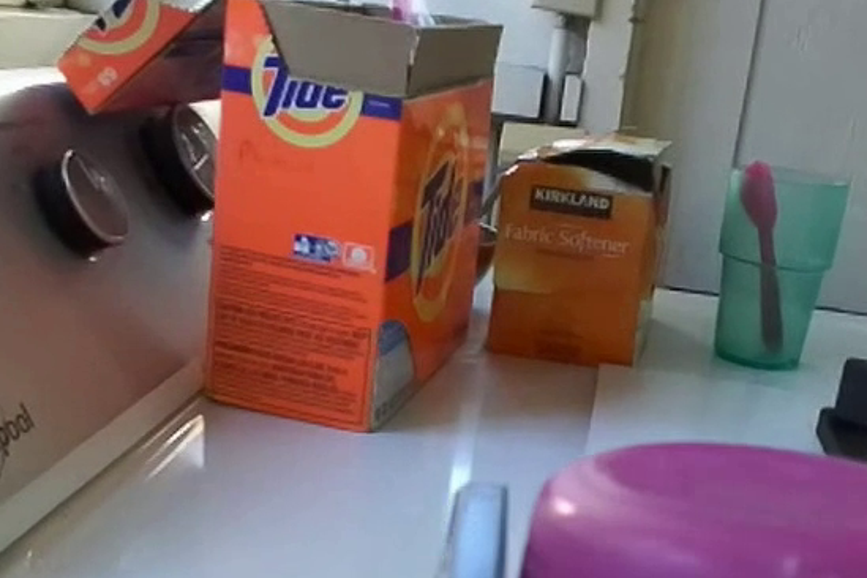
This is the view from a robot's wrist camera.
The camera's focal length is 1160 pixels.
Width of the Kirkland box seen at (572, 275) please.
The real-world width of the Kirkland box seen at (572, 275) is close to 113 mm.
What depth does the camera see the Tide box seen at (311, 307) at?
In camera coordinates, the Tide box seen at (311, 307) has a depth of 622 mm.
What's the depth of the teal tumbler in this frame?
In this image, the depth of the teal tumbler is roughly 834 mm.
